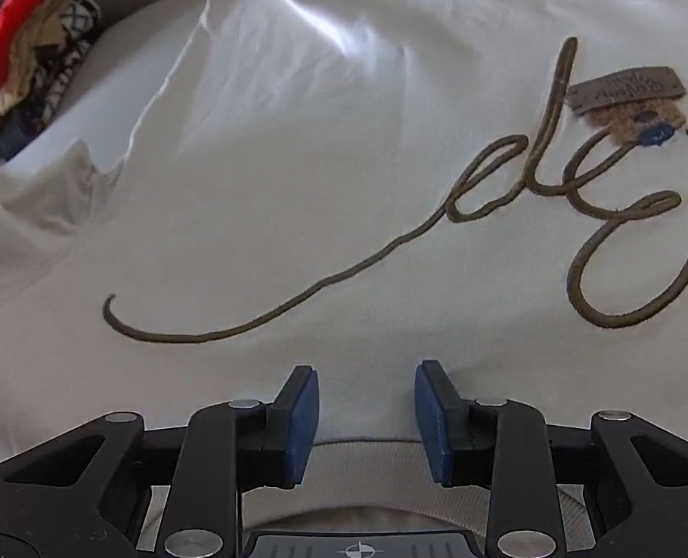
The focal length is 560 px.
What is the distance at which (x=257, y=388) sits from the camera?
0.175 meters

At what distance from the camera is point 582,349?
0.146 m

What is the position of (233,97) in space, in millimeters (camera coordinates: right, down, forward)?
(-73, -120, 356)

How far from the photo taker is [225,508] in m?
0.066

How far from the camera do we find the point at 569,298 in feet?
0.513

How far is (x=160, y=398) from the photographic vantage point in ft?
0.597

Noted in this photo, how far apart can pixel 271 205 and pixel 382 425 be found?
5.18 inches

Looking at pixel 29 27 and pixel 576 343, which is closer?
pixel 576 343

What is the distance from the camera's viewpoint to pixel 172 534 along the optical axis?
0.201 feet

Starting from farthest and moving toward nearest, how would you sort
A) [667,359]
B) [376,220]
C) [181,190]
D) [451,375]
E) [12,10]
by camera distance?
[12,10] > [181,190] > [376,220] > [451,375] > [667,359]

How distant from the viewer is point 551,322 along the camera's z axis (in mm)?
155

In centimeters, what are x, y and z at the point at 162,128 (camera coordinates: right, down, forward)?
(-13.0, -10.6, 37.7)

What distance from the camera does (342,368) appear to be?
17.8 centimetres

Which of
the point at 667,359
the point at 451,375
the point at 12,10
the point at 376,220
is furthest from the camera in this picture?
the point at 12,10

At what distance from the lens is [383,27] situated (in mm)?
322

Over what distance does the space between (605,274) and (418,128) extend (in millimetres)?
110

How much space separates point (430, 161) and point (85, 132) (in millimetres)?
374

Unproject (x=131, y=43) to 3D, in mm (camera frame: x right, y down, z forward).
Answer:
(-237, -258, 556)

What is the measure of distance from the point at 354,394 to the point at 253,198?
122 mm

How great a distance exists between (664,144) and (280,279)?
5.98 inches

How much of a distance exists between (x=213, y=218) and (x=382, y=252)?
9.9 cm

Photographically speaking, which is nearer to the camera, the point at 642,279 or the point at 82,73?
the point at 642,279

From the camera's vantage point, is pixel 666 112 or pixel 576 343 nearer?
pixel 576 343
